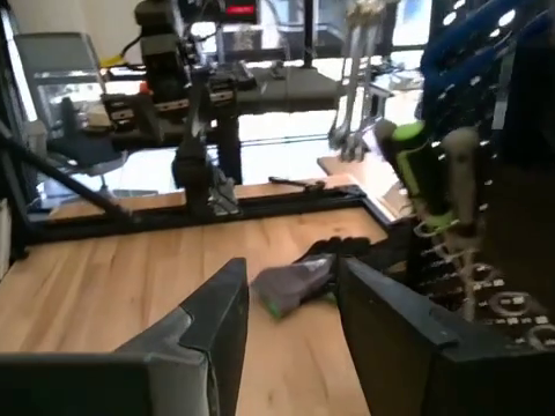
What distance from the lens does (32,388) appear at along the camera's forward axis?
0.115 feet

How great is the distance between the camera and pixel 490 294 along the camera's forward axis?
13.28 inches

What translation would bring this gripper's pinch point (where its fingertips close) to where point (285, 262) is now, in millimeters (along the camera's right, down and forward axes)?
(8, 80, 565)

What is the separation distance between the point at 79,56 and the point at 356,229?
226.0 centimetres

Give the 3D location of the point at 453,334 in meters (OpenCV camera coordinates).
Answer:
(0.030, 0.021, 0.064)

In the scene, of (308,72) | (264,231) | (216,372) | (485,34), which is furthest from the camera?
(308,72)

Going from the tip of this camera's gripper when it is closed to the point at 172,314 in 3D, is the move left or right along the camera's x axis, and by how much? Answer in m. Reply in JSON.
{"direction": "left", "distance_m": 0.025}

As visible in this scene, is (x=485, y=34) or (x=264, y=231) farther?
(x=264, y=231)

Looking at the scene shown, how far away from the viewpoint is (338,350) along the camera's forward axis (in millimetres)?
499

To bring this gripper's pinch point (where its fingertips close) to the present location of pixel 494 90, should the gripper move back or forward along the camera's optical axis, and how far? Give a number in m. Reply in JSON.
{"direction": "forward", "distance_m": 0.214}

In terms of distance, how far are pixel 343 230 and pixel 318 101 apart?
0.489 m

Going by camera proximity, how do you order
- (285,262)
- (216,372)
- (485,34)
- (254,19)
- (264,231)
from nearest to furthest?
1. (216,372)
2. (485,34)
3. (285,262)
4. (264,231)
5. (254,19)

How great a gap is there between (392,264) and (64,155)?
6.648 feet

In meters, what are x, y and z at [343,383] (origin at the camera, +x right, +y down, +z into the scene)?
(0.080, 0.212, 0.455)

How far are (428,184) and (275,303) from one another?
30.0cm

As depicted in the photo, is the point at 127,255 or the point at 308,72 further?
the point at 308,72

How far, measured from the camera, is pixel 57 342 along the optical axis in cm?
51.2

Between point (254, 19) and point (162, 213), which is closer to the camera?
point (162, 213)

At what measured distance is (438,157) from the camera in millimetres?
307

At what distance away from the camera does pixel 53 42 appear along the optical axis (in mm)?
2202

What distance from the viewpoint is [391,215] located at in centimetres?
79.7

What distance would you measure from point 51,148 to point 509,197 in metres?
2.336

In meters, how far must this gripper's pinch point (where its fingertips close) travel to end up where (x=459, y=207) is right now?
0.245

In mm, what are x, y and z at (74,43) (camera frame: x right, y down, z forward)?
(-1240, -1007, 2223)

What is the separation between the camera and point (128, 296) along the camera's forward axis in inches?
23.61

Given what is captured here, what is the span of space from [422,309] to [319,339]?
1.553 feet

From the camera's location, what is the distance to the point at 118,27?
8.048ft
